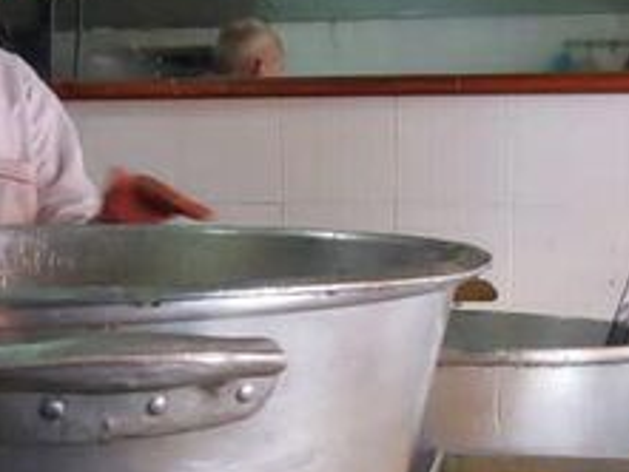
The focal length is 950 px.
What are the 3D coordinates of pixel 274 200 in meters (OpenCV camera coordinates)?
(-0.08, -0.07, 2.15)

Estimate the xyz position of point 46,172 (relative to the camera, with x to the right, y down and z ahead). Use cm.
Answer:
(-49, -11, 183)

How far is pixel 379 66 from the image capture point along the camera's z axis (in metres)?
2.05

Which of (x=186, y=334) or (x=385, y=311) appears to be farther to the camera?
(x=385, y=311)

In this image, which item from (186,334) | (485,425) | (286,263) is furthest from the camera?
(485,425)

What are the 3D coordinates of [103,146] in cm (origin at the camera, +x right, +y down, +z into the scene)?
(-48, -20, 226)

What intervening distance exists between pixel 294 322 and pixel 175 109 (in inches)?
71.7

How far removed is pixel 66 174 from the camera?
1856mm

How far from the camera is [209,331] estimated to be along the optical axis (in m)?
0.40

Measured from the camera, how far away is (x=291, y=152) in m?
2.13

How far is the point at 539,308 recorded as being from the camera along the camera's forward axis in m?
2.01

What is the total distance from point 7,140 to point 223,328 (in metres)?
1.48

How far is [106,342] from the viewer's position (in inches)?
14.9

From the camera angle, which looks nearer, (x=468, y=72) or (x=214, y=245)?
(x=214, y=245)

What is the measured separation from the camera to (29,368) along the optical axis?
36cm

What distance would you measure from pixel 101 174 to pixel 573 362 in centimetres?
152

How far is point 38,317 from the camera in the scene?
0.37 meters

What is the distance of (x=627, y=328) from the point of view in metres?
1.37

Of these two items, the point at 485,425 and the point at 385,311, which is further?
the point at 485,425

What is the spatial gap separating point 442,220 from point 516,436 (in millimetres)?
1103

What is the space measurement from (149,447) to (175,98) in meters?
1.83

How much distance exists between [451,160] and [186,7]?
68 cm

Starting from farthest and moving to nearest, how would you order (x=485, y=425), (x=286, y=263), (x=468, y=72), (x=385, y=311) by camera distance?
1. (x=468, y=72)
2. (x=485, y=425)
3. (x=286, y=263)
4. (x=385, y=311)
